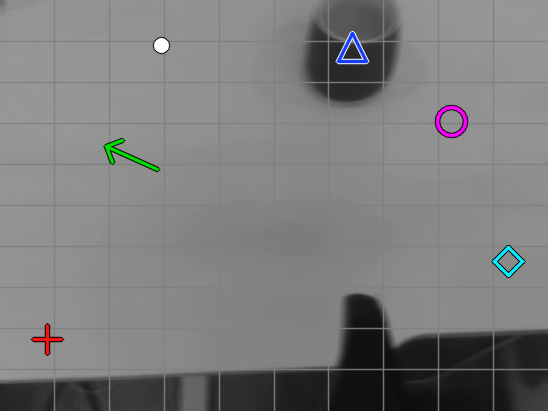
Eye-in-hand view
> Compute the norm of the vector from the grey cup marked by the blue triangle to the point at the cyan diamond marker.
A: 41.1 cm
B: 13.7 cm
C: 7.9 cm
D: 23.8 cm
D
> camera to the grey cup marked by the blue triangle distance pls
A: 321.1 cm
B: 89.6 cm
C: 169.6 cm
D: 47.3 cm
D
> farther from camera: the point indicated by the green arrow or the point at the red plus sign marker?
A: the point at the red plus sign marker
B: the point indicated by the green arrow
B
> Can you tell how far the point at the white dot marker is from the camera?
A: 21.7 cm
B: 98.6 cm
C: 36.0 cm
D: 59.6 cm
D
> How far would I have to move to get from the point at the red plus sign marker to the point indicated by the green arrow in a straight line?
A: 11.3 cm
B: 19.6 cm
B
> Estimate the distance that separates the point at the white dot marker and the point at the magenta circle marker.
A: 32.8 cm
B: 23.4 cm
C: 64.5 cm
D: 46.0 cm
A
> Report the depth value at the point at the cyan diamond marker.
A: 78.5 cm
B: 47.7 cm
B
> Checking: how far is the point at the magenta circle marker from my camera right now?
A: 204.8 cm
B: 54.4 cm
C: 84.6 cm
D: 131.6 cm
B
